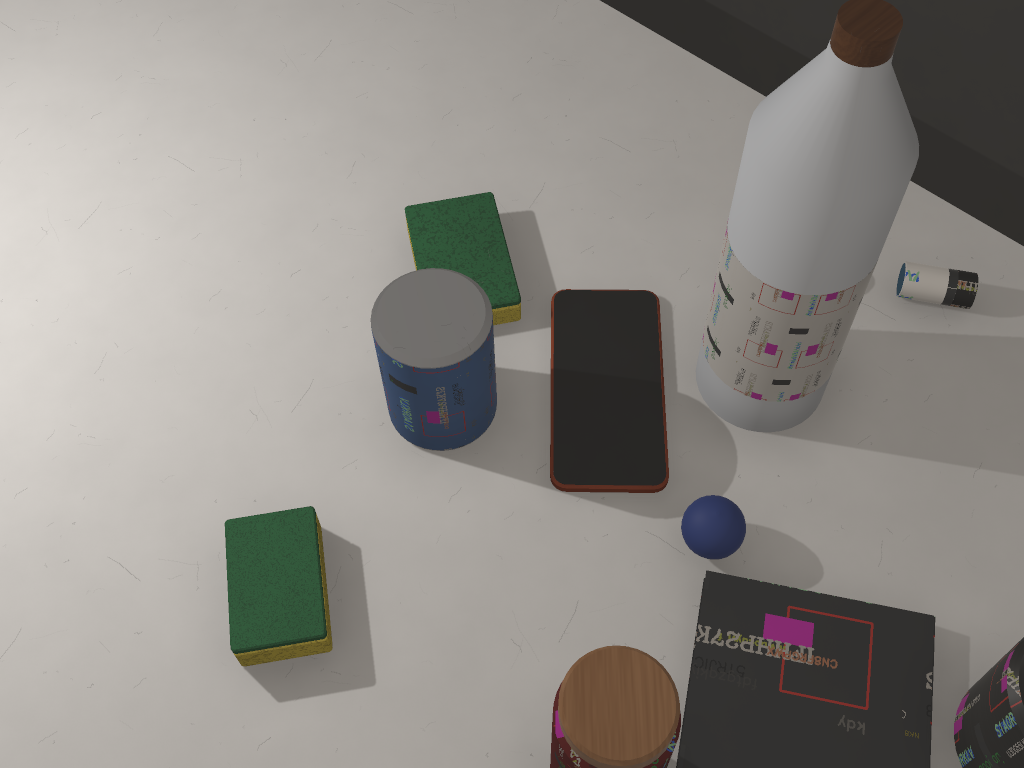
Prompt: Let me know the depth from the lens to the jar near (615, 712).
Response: 21.0 inches

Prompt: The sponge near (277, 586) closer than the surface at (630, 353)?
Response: yes

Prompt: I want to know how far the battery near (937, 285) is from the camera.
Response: 32.0 inches

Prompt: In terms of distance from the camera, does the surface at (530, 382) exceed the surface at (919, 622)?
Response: yes

